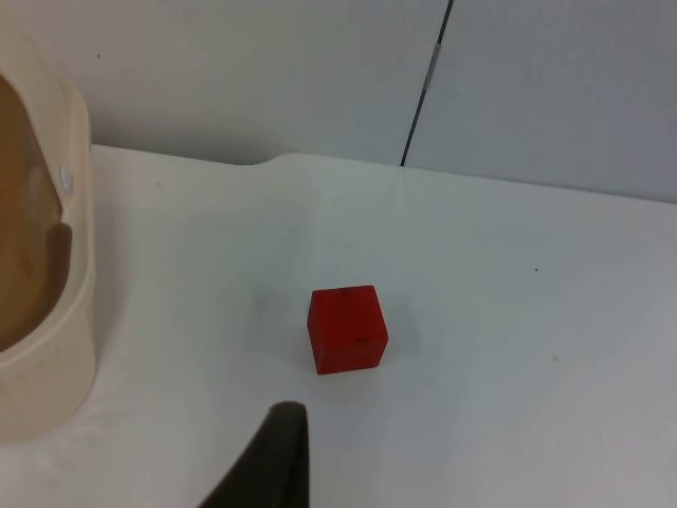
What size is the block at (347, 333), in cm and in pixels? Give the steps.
True span ≈ 6.7 cm
Endpoints: (341, 288), (353, 371)
Span in pixels = √((353 − 341)² + (371 − 288)²) = 84 px
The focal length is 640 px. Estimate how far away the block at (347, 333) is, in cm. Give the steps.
Distance from the camera = focal length × true span ÷ span in pixels = 640 × 6.7 ÷ 84 = 51.0 cm
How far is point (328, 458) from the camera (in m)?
0.467
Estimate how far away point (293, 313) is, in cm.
53.9
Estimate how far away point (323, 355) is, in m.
0.479
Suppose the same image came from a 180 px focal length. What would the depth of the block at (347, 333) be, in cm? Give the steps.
Distance from the camera = focal length × true span ÷ span in pixels = 180 × 6.7 ÷ 84 = 14.4 cm
